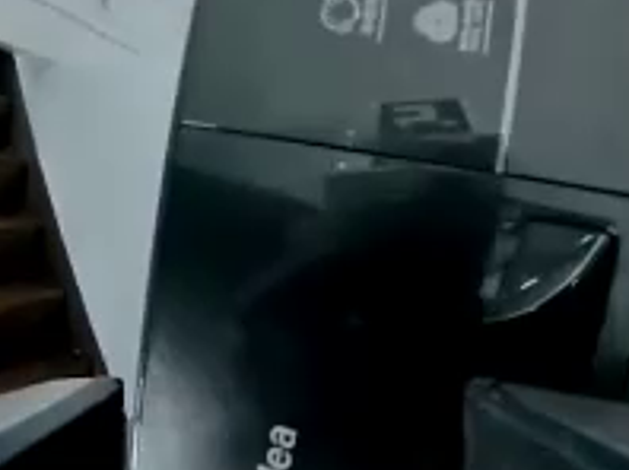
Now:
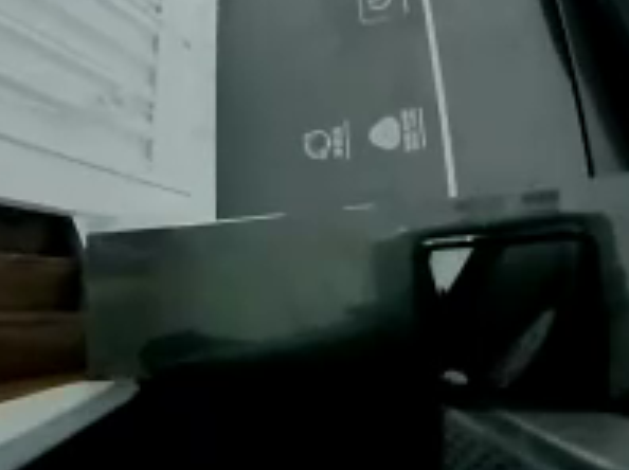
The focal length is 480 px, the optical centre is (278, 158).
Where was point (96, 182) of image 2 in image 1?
[45, 21]
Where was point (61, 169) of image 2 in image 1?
[11, 0]
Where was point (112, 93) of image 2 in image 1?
out of view
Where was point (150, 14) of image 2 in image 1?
out of view
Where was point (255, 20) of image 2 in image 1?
out of view
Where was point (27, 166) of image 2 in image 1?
out of view
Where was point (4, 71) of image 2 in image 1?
out of view
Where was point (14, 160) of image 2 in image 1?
out of view
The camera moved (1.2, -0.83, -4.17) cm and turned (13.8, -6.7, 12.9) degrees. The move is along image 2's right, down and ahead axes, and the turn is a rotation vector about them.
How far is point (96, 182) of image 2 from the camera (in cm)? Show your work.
In image 1: (45, 21)
Lens distortion: too large to triangulate
Depth ≈ 213.2 cm
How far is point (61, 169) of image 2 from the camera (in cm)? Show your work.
In image 1: (11, 0)
Lens distortion: too large to triangulate
Depth ≈ 194.5 cm
